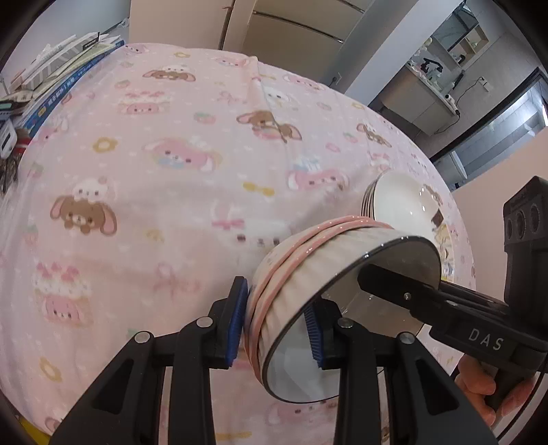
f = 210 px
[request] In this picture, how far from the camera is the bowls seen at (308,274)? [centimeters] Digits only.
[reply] 7.7
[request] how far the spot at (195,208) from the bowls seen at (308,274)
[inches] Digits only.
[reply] 5.8
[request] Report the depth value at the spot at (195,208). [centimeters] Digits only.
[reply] 19.1
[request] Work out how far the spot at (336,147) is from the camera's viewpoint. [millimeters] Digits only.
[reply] 301
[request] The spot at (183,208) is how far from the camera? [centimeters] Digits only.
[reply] 18.7
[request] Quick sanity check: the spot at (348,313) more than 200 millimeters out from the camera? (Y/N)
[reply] N
